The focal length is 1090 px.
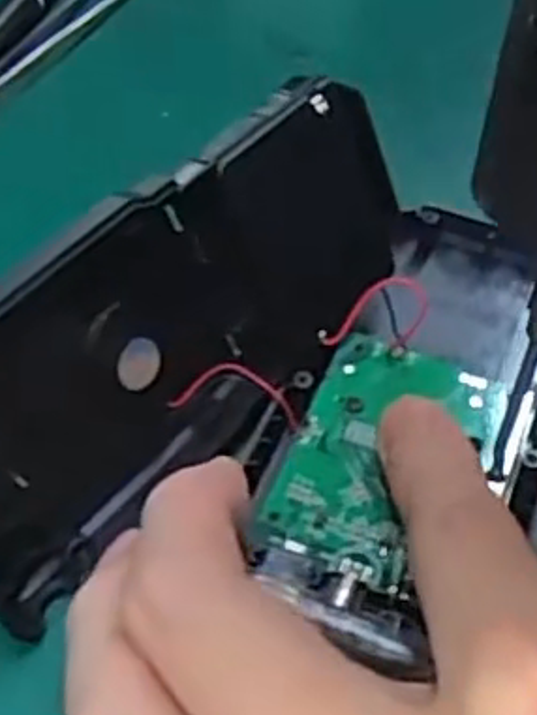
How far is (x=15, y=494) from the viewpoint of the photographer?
7.88 inches

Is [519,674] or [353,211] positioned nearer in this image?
[519,674]

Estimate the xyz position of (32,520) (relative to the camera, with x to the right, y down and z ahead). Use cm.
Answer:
(-4.2, 2.9, 20.4)

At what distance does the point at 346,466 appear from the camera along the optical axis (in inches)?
8.75

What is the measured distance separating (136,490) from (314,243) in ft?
0.210

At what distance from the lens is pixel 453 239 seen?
0.266m

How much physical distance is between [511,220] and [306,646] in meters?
0.069

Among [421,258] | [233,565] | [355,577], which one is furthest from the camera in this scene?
[421,258]

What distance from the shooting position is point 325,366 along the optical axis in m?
0.238

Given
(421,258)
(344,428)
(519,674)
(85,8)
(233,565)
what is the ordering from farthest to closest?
(85,8), (421,258), (344,428), (233,565), (519,674)

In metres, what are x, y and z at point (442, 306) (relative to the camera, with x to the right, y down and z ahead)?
(0.043, -0.013, 0.270)

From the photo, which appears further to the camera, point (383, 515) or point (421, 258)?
point (421, 258)

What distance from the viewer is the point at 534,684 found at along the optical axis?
0.135 meters

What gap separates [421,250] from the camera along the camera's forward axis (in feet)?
0.882

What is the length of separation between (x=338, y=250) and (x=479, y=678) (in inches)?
4.61

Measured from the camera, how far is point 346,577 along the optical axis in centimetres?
20.6

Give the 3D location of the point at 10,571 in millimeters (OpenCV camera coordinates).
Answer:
(-47, 39, 204)

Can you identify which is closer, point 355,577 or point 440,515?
point 440,515

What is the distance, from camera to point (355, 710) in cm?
15.3

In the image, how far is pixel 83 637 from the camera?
17.9 centimetres

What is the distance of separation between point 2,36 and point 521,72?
8.07 inches
